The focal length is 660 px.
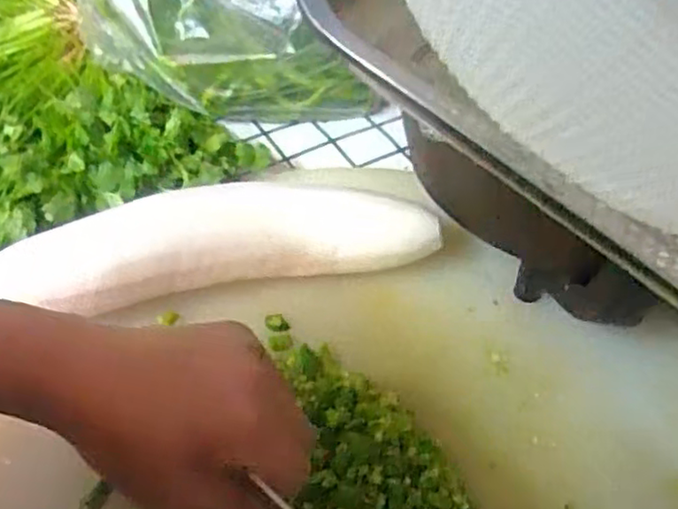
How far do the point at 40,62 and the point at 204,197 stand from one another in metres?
0.305

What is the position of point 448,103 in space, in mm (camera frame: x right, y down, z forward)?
(44, -61, 266)

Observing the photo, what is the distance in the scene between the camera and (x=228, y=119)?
1.967ft

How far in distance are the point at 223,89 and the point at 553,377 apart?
342mm

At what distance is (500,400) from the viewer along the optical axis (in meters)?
0.410

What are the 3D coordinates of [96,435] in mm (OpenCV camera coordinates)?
(-101, 75, 274)

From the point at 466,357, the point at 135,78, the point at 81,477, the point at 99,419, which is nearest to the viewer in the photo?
the point at 99,419

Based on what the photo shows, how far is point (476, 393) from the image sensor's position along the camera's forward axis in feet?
1.354

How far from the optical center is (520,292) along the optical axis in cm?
46.0

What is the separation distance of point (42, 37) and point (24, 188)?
0.214 m

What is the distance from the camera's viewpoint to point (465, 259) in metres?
0.469

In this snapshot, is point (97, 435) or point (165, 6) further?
point (165, 6)

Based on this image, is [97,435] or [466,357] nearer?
[97,435]

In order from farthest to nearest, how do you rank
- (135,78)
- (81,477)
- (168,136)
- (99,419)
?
(135,78) > (168,136) > (81,477) > (99,419)

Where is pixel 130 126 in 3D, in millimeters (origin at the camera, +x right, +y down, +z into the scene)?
(-172, -106, 540)

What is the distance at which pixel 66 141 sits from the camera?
0.532 meters

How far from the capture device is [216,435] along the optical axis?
0.266 metres

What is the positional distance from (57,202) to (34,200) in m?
0.016

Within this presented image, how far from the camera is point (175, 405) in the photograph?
0.268 meters

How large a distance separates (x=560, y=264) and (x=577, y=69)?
0.129m

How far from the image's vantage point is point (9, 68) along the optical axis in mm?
618

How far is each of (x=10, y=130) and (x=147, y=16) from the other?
0.152m

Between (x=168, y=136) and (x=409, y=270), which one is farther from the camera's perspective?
(x=168, y=136)
